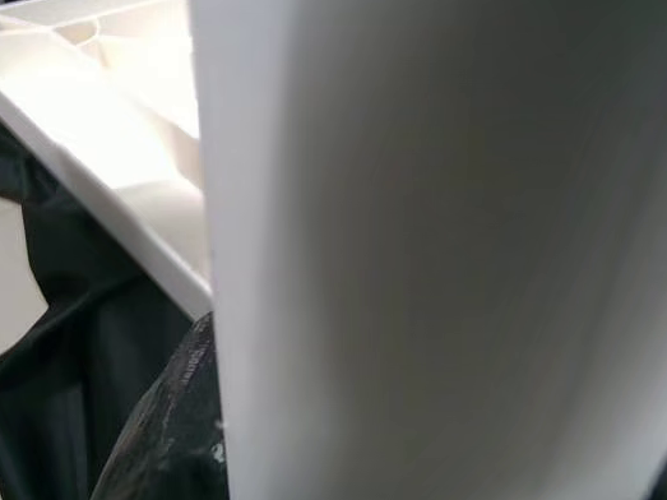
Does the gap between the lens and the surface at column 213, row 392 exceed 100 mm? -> No
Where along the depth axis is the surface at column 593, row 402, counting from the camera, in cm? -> 6.2 cm
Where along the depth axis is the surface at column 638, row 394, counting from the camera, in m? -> 0.063 m
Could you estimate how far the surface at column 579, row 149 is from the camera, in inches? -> 1.9 in
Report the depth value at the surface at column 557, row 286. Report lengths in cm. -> 5.5 cm
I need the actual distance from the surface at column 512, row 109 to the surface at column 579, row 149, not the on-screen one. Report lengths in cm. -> 0.8 cm
